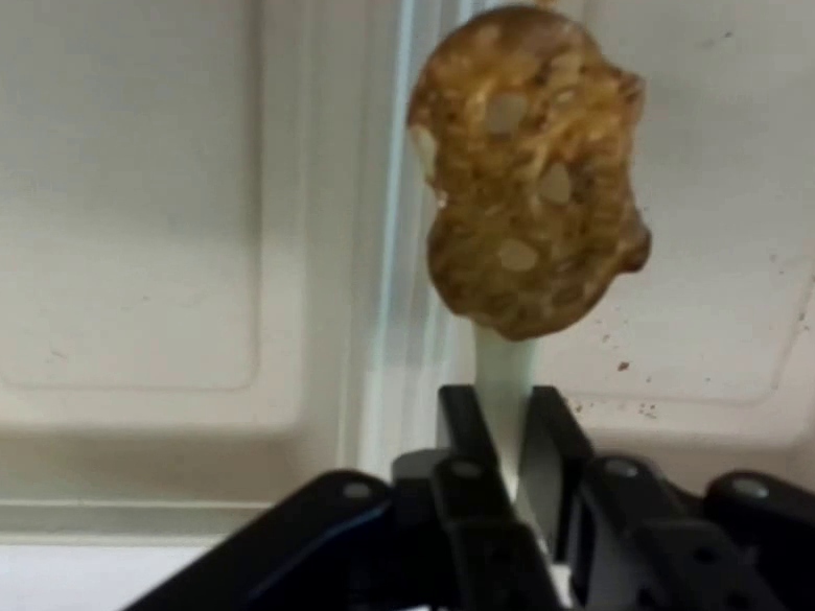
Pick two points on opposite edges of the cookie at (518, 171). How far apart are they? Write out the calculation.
True span ≈ 3.7 cm
Edges: (426, 176), (631, 167)
Span in pixels = √((631 − 426)² + (176 − 167)²) = 205 px
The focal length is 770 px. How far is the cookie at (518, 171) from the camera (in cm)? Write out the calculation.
Distance from the camera = focal length × true span / span in pixels = 770 × 3.7 / 205 = 13.9 cm
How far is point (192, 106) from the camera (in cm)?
19.4
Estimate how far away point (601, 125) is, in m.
0.133
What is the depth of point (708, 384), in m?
0.245
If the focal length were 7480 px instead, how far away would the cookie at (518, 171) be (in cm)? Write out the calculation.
Distance from the camera = focal length × true span / span in pixels = 7480 × 3.7 / 205 = 135.0 cm
